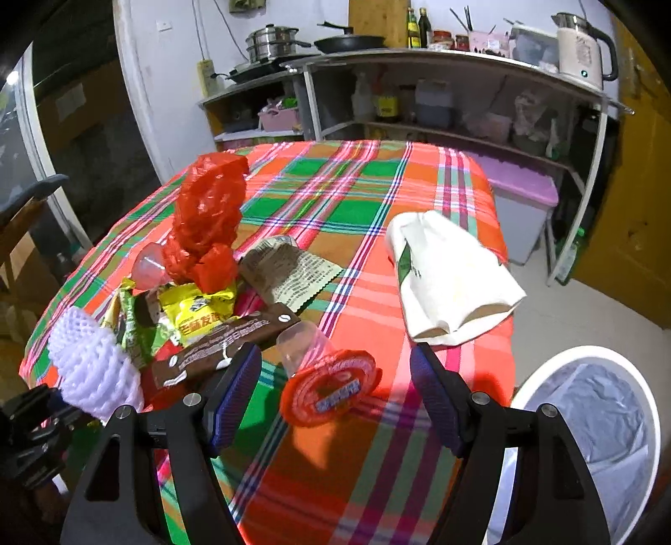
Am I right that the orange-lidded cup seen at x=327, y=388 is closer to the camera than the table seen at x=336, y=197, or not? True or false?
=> True
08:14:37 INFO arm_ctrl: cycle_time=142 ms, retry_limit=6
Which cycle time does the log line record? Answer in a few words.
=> 142 ms
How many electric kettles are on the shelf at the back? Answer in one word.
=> One
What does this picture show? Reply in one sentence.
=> A robot gripper faces a table with a colourful plaid cloth, scattered with wrappers, plastic bags and other litter, with a bin to the right and kitchen shelves behind.
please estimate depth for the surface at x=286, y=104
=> The surface at x=286, y=104 sits about 85.4 cm away.
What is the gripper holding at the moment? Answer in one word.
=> Nothing
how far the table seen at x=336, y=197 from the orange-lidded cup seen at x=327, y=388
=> Best guess: 21.5 cm.
